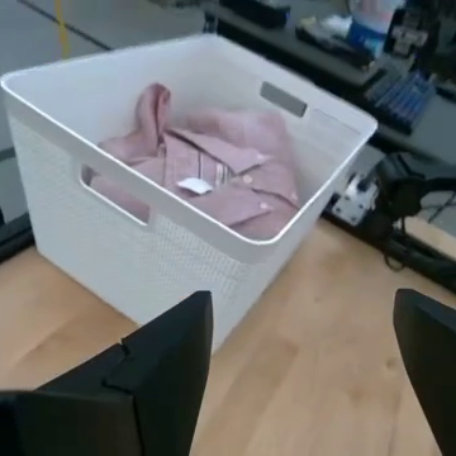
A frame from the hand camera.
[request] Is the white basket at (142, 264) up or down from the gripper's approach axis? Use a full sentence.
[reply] For pointing at the white basket at (142, 264), the required vertical shift in the gripper's own frame is down.
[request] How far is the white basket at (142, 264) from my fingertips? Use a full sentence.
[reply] The white basket at (142, 264) sits 30.9 cm from the gripper's fingertips.
